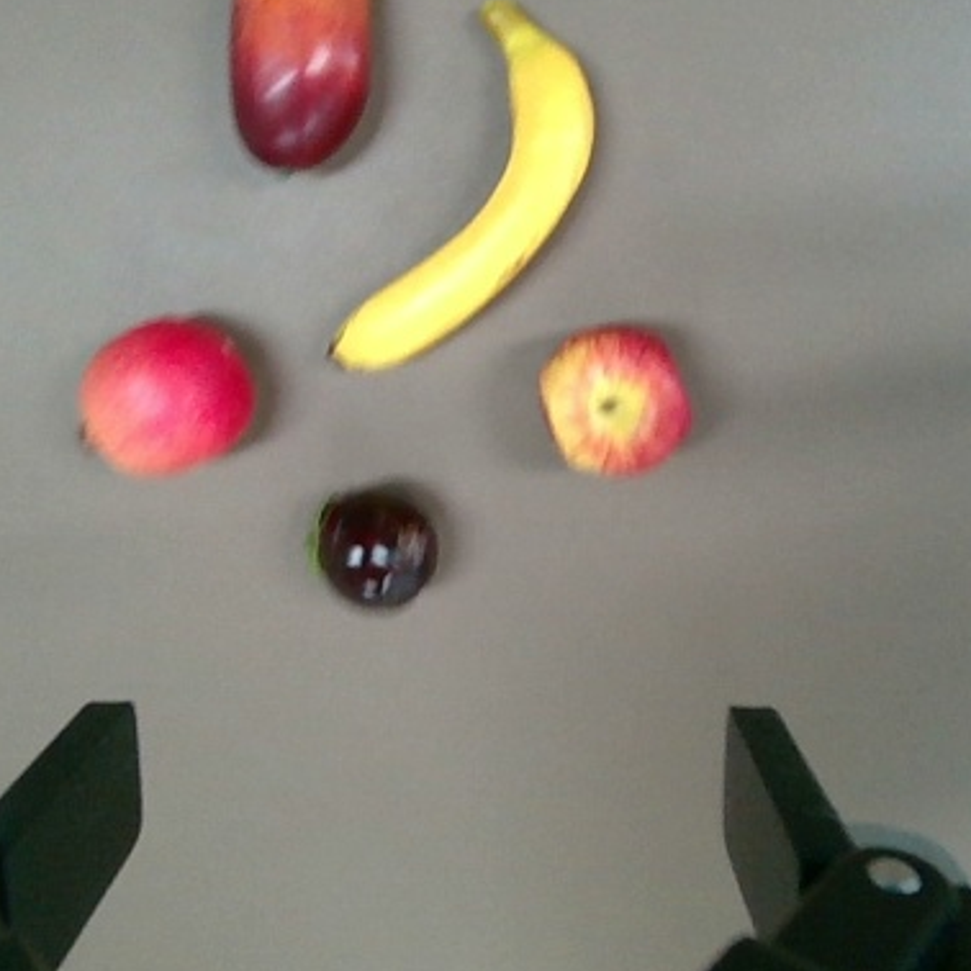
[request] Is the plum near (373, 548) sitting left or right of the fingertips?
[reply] Easy: left.
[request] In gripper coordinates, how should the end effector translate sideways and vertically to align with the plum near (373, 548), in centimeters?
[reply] To center the plum near (373, 548) on the tool axis, the gripper moves 4.7 centimeters left and 4.4 centimeters down.
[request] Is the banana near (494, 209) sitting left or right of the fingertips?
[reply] Easy: right.
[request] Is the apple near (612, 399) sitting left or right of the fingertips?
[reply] Easy: right.
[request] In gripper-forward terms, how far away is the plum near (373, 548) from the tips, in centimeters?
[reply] About 30.7 centimeters, forward only.
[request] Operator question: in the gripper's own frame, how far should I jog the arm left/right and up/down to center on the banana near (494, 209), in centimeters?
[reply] The gripper should go 1.0 centimeters right and 11.5 centimeters up.
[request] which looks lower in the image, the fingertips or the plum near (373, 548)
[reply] In the image, the fingertips appear lower than the plum near (373, 548).
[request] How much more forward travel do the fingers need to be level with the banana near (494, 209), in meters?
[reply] That'd be 0.308 meters.
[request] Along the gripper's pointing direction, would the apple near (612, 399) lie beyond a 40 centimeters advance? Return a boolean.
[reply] false
